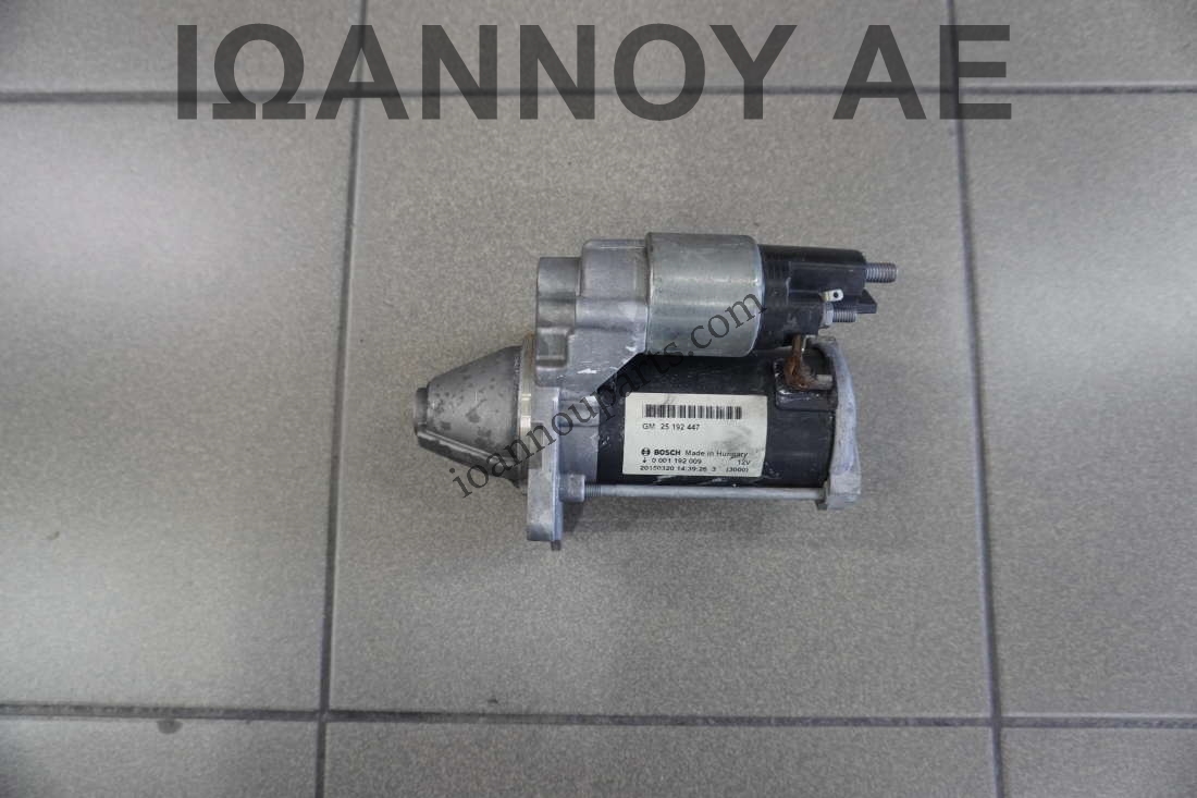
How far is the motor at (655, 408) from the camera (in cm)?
32.8
